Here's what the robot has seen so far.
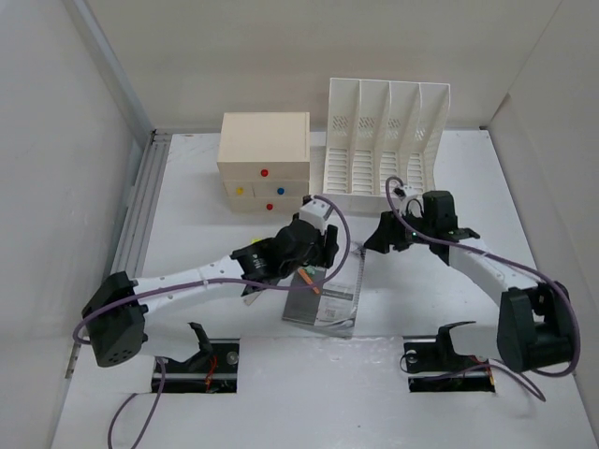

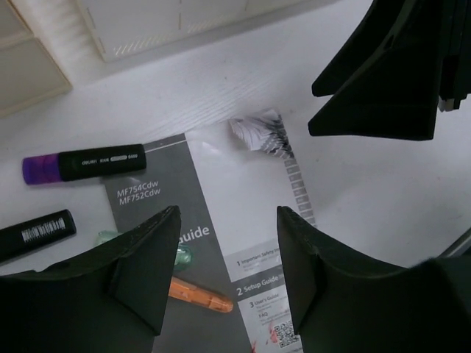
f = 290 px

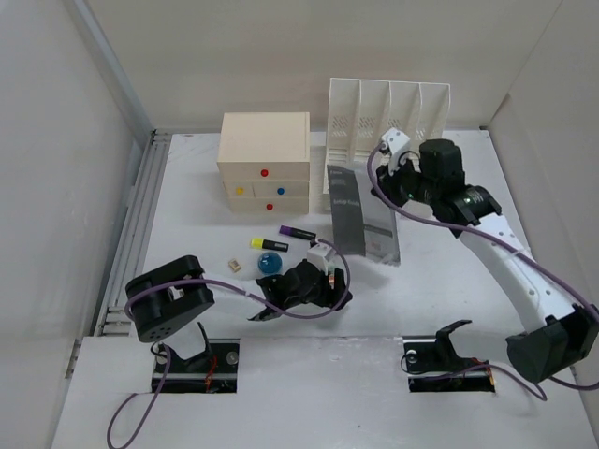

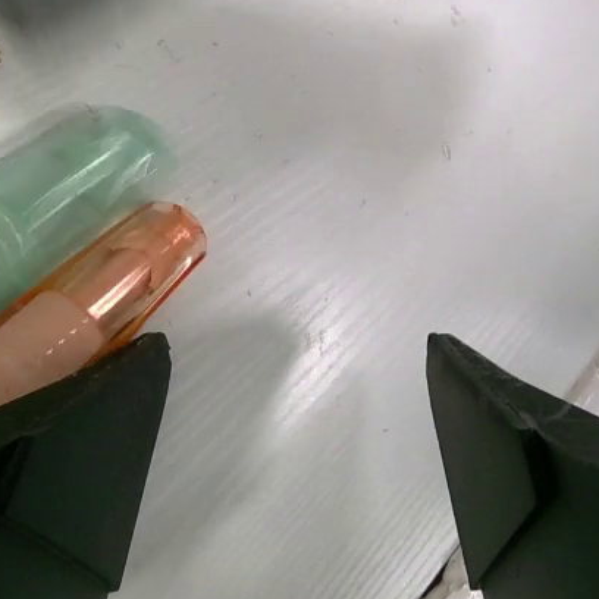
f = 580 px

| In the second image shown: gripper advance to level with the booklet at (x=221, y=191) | 3.7in |
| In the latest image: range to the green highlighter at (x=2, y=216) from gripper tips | 3.0in |
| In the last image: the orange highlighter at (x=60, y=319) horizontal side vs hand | left |
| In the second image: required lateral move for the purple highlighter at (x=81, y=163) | left |
